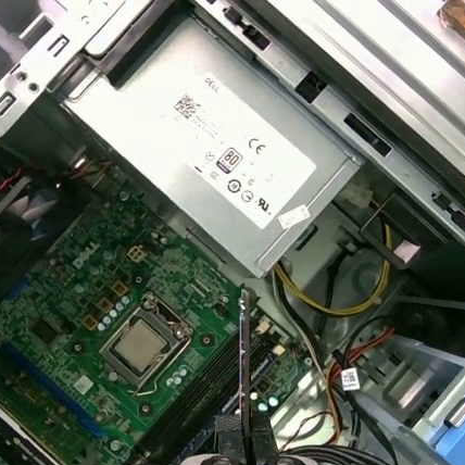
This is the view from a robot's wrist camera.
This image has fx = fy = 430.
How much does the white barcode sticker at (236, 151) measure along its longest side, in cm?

The length of the white barcode sticker at (236, 151) is about 7.8 cm.

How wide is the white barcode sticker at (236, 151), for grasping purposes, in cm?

The true width of the white barcode sticker at (236, 151) is 4.2 cm.

